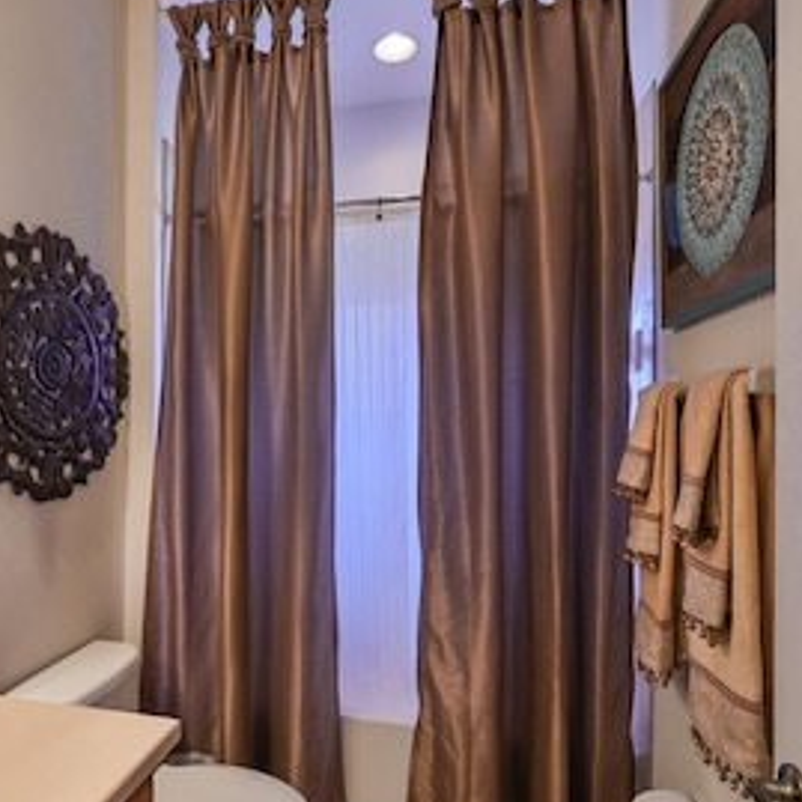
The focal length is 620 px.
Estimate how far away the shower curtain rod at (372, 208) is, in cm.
186.4
